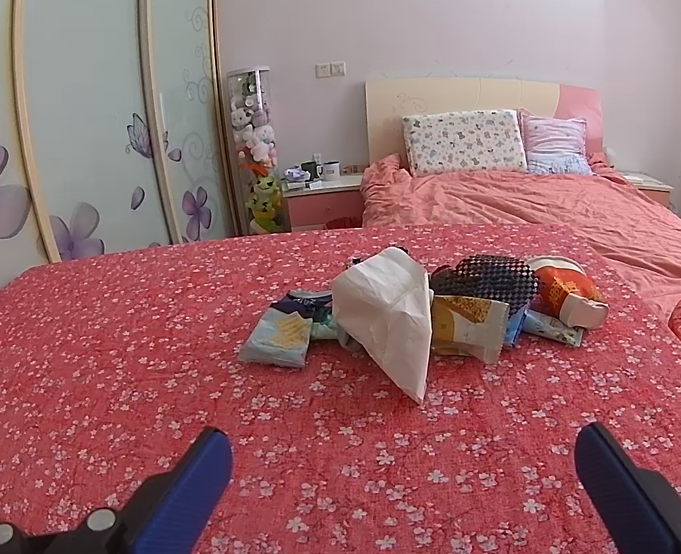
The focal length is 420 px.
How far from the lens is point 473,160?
2.125m

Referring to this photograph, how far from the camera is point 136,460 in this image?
0.914 feet

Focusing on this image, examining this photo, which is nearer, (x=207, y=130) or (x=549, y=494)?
(x=549, y=494)

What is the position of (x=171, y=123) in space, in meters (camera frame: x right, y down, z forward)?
(-0.817, -0.731, 1.765)

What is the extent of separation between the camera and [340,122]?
94.63 inches

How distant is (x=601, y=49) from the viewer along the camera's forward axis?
6.692 feet

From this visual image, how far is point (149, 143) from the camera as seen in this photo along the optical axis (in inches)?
63.65

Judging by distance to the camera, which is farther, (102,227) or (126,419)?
(102,227)

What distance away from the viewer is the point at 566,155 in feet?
6.795

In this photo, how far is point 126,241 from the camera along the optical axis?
4.788 ft

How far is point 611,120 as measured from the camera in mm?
2237

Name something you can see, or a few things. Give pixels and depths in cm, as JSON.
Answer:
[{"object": "yellow snack wrapper", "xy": [468, 325], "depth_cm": 34.3}, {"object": "red-and-white cup", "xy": [567, 293], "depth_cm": 36.2}, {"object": "flowered table", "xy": [339, 485], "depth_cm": 25.1}, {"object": "white crumpled tissue", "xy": [391, 320], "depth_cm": 31.8}]

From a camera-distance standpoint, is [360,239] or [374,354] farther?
[360,239]

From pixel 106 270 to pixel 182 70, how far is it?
5.273 ft

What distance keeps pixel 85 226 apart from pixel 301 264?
102.7 cm

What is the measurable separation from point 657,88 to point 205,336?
3.195m

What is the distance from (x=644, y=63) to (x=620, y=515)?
3195mm

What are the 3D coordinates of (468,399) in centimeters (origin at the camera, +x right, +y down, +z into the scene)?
(10.1, 9.7, 30.9)
